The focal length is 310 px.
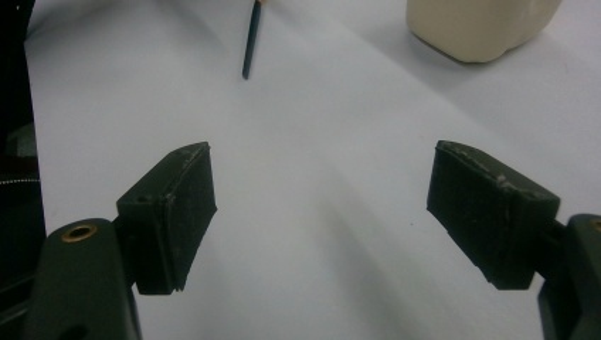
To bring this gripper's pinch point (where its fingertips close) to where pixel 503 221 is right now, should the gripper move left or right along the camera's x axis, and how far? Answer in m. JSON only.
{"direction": "right", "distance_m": 0.039}

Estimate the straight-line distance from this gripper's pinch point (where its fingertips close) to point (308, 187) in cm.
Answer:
7.4

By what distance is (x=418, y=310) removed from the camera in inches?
5.46

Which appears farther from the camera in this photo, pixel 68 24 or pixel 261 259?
pixel 68 24

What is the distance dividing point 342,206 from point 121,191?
15.0cm

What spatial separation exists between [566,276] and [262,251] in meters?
0.131

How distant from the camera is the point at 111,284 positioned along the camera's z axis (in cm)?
5.4

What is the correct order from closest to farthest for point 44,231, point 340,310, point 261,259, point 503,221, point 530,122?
point 503,221
point 340,310
point 261,259
point 530,122
point 44,231

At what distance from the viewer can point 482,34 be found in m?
0.196

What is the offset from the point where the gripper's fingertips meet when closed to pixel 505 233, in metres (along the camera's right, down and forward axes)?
(0.040, 0.008, -0.040)

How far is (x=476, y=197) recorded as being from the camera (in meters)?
0.081

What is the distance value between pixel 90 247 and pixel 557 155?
0.712 feet

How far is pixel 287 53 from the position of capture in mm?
265

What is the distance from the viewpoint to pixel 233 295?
0.516ft

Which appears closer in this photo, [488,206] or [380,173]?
[488,206]

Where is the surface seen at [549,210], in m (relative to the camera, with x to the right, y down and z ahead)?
(0.056, 0.009, 0.069)

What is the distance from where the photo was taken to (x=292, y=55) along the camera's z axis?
26.1 centimetres

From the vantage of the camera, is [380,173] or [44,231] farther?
[44,231]

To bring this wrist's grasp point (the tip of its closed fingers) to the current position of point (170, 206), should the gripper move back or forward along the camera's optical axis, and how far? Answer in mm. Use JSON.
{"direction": "back", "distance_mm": 41}

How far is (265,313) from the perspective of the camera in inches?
5.88

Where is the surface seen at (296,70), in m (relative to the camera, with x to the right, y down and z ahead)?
(-0.002, -0.081, 0.250)

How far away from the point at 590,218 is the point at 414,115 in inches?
5.67

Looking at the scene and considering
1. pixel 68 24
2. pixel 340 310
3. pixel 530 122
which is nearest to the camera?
pixel 340 310

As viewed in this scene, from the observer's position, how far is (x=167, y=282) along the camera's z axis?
7.4cm

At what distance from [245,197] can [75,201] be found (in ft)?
0.406

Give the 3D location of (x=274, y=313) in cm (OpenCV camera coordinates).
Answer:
(-1.2, 7.0, 14.9)

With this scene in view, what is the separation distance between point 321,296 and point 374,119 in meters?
0.119
